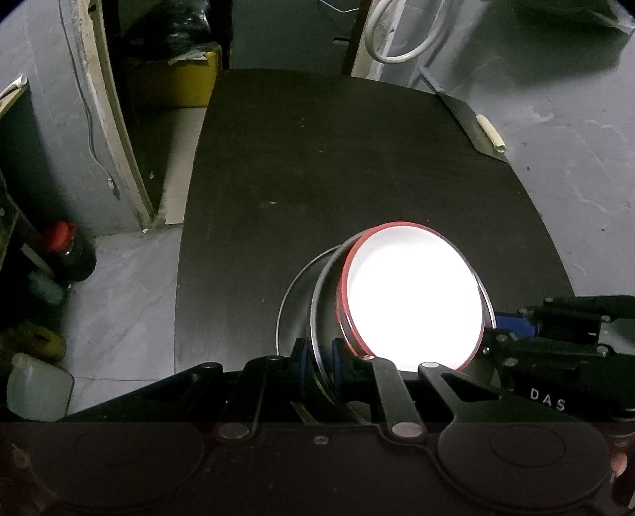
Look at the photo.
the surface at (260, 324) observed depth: 0.219 meters
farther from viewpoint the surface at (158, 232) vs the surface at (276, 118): the surface at (158, 232)
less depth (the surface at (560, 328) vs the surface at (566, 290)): the surface at (560, 328)
